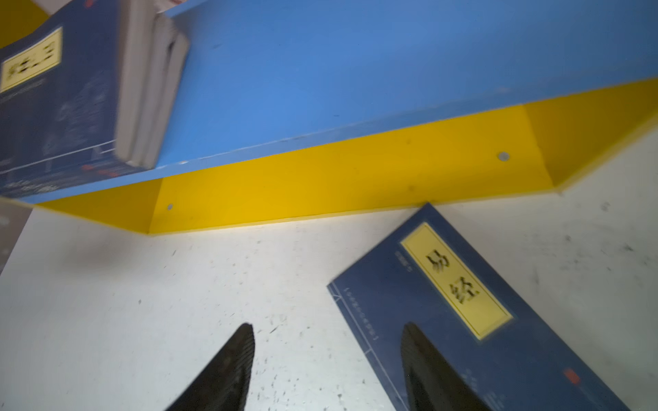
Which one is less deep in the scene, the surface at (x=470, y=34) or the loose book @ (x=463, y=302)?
The surface at (x=470, y=34) is closer to the camera.
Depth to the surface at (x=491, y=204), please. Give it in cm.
Around 22.3 centimetres.
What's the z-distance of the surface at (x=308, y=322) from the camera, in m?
0.239 metres.
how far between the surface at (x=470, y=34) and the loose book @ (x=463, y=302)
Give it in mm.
Roughly 179 millimetres in a straight line.
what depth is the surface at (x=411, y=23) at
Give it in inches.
5.5 inches, roughly.
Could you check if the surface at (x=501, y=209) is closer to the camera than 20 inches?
yes
